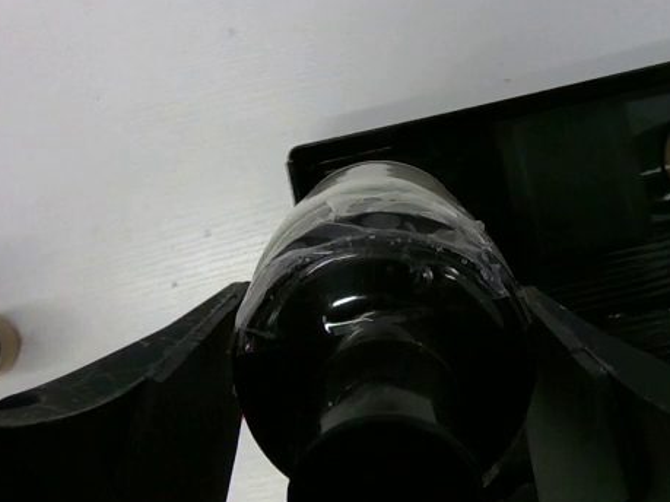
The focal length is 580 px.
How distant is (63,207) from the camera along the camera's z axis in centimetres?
38.6

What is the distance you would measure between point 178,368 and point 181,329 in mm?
17

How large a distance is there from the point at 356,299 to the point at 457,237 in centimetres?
2.2

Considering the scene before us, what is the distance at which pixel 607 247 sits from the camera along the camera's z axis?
32.9 centimetres

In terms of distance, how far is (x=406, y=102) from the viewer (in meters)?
0.353

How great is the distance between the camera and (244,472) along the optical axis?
371mm

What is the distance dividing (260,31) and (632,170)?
248 millimetres

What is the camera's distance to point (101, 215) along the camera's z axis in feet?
1.255

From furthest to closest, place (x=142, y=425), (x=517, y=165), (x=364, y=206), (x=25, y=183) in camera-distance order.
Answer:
(x=25, y=183), (x=517, y=165), (x=364, y=206), (x=142, y=425)

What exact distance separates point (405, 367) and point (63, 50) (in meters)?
0.386

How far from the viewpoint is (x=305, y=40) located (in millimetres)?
362

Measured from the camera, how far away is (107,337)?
383 millimetres

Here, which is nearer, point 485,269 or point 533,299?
point 485,269

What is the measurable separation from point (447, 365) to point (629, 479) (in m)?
0.030

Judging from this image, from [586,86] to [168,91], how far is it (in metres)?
0.257

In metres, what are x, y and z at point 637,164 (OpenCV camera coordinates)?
(0.183, -0.052, 0.331)

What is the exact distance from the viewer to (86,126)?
38.3 cm

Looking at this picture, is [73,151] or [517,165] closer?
[517,165]

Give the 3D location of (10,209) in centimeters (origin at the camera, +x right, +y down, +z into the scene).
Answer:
(-21.2, -2.8, 39.2)

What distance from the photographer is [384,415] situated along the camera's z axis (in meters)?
0.071

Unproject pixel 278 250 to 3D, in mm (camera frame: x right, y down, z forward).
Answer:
(-11, 0, 117)

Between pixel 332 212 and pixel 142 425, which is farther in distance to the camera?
pixel 332 212

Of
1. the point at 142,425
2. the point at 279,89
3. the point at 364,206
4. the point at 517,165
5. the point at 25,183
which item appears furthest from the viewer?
the point at 25,183
